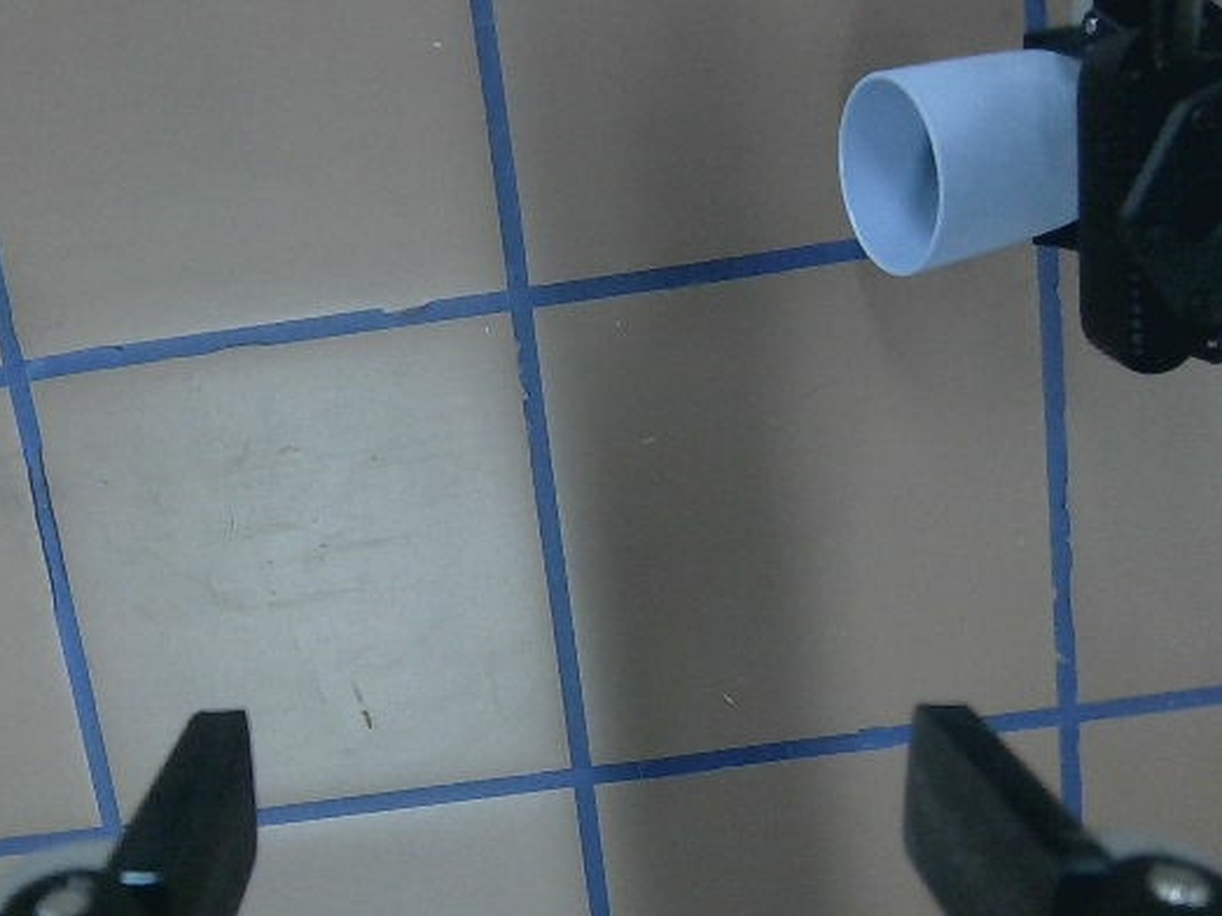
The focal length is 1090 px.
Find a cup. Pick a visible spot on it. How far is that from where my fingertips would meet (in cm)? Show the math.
Where the fingertips would meet: at (579, 728), depth ≈ 15.9 cm
Cup: at (949, 162), depth ≈ 39.8 cm
Forward = object depth - fingertip depth = 39.8 - 15.9 = 23.9 cm
Right of the fingertips ≈ 15.2 cm
Down from the fingertips ≈ -14.8 cm
Distance = √(forward² + right² + down²) = √(23.9² + 15.2² + (-14.8)²) = 32.0 cm
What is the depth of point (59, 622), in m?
0.530
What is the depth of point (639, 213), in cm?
49.0
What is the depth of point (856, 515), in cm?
51.5
